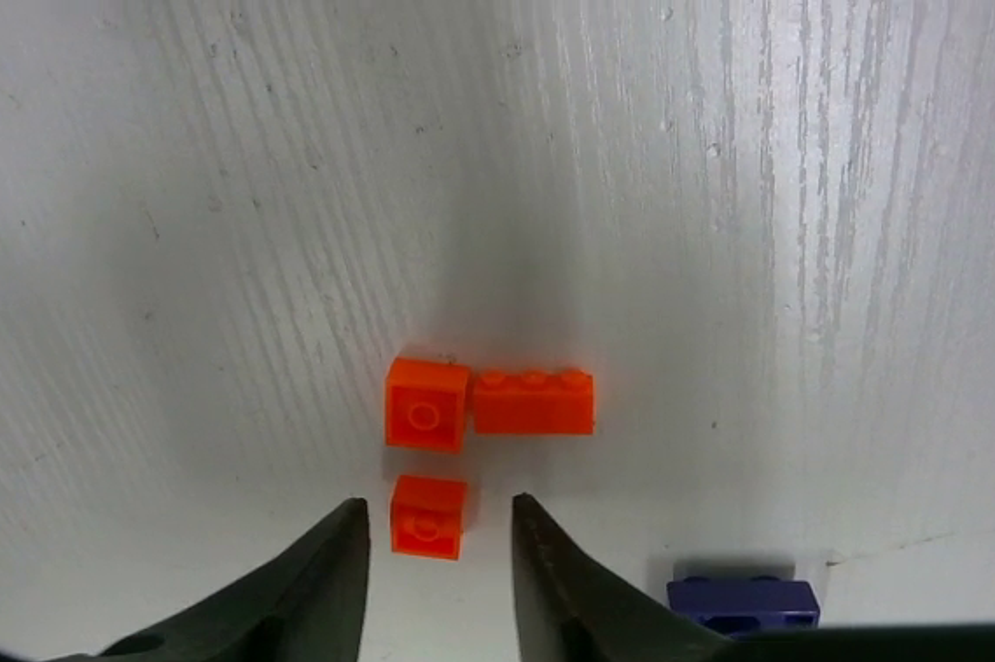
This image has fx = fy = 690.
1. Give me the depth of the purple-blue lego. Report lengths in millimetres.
152 millimetres
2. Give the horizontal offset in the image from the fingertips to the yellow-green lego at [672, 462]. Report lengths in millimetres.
not found
